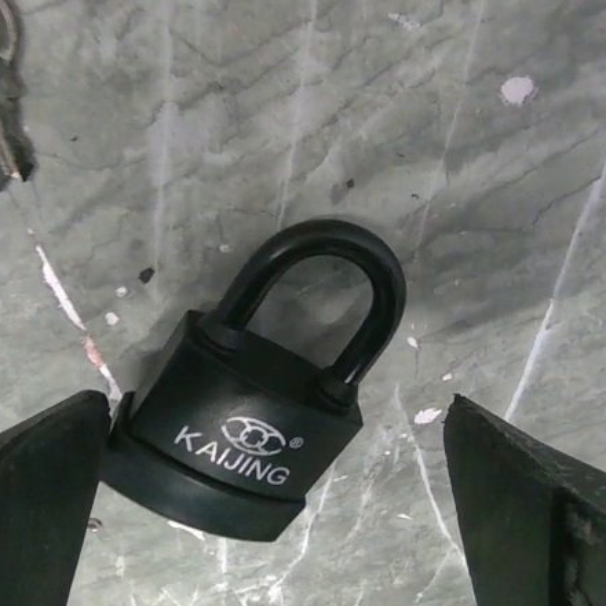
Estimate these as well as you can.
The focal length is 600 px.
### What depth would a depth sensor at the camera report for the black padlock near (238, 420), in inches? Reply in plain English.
Its depth is about 5.6 inches.

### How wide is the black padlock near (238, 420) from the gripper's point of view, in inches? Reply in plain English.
Roughly 2.1 inches.

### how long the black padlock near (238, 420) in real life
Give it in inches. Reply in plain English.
3.5 inches, roughly.

